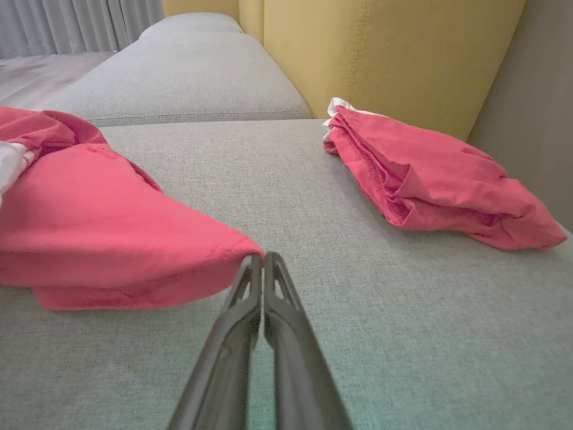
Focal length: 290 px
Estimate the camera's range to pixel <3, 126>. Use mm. 172 mm
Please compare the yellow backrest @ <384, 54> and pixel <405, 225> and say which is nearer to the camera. pixel <405, 225>
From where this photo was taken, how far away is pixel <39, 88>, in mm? 1843 mm
